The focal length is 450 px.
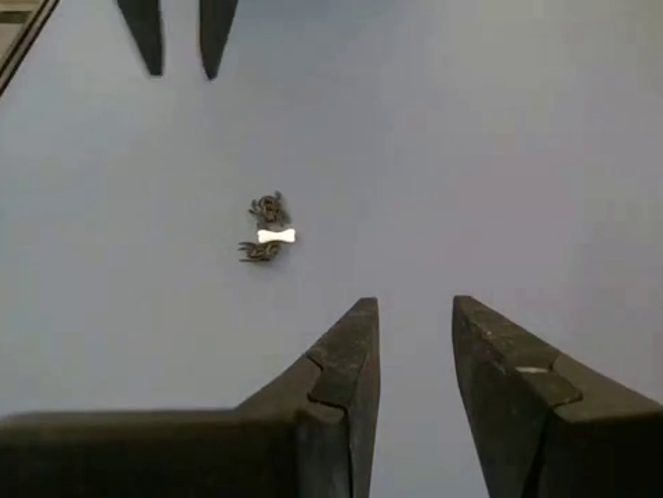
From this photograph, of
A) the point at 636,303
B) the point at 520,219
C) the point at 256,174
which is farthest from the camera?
the point at 256,174

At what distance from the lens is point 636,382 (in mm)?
232

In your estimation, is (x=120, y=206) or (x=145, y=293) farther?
(x=120, y=206)

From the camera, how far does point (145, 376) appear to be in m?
0.288

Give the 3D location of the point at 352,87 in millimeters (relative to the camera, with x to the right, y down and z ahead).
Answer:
(18, -131, 365)

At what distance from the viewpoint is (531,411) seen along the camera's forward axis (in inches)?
2.41

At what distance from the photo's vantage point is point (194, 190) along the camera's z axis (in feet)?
1.138

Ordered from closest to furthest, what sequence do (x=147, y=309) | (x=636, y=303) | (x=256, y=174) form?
(x=636, y=303) < (x=147, y=309) < (x=256, y=174)

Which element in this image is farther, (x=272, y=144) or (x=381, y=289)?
(x=272, y=144)

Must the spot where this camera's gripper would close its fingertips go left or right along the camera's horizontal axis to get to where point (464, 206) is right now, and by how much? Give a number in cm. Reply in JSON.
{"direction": "right", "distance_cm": 7.1}

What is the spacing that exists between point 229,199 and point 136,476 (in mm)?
310

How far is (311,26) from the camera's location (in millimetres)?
408

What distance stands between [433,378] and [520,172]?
0.155 m

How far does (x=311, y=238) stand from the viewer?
310mm

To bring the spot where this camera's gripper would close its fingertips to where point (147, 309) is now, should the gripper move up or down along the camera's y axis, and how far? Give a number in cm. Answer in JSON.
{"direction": "down", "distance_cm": 2.1}

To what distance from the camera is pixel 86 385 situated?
0.961 ft

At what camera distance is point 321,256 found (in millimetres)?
303

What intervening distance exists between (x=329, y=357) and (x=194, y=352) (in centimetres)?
23.7

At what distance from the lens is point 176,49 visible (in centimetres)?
42.7

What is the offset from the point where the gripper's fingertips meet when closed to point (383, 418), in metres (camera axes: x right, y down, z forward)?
(0.009, 0.077, 0.142)

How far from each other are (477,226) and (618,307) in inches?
3.83

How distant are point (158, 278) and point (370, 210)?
153 mm

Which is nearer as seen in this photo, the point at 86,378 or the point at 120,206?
the point at 86,378

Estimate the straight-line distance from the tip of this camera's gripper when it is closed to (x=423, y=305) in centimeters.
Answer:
17.1

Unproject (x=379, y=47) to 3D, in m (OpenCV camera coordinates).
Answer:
(0.041, -0.172, 0.381)

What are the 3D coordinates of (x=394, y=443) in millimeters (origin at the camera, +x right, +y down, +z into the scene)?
(35, 106, 243)

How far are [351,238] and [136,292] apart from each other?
0.495 feet
